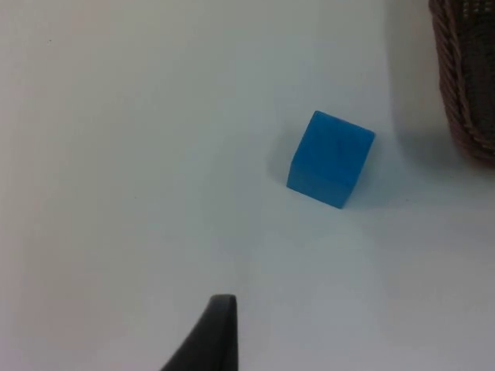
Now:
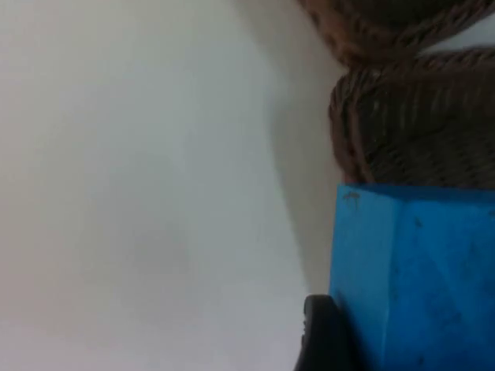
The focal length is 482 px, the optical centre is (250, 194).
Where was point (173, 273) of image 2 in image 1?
[292, 85]
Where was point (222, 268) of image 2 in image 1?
[327, 89]
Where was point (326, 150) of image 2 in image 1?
[424, 26]
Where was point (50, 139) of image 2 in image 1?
out of view
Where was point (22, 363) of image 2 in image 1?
[187, 115]
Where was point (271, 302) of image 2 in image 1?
[358, 118]
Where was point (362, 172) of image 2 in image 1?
[445, 14]
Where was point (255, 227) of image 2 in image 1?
[357, 68]
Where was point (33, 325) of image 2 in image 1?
[197, 95]
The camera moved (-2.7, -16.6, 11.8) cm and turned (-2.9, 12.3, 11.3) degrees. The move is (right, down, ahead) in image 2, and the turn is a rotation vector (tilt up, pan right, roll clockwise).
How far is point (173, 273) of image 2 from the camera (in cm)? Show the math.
In image 1: (292, 85)
Lens distortion: small
With the camera's turn undone = (292, 85) rotated by (2.9, -12.3, -11.3) degrees = (163, 62)
Parallax in y = 62 − 273 = -211 px
Pixels from centre = 62 − 194 = -132 px
Depth = (focal length × move down − pixels from centre × move ahead) ÷ parallax = (482 × (-16.6) − (-132) × 11.8) ÷ (-211) = (-8001.2 − (-1557.6)) ÷ (-211) = -6443.6 ÷ (-211) = 30.5 cm
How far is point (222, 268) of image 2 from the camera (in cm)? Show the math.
In image 1: (327, 89)
Lens distortion: small
With the camera's turn undone = (327, 89) rotated by (2.9, -12.3, -11.3) degrees = (199, 61)
Parallax in y = 61 − 268 = -207 px
Pixels from centre = 61 − 194 = -133 px
Depth = (focal length × move down − pixels from centre × move ahead) ÷ parallax = (482 × (-16.6) − (-133) × 11.8) ÷ (-207) = (-8001.2 − (-1569.4)) ÷ (-207) = -6431.8 ÷ (-207) = 31.1 cm
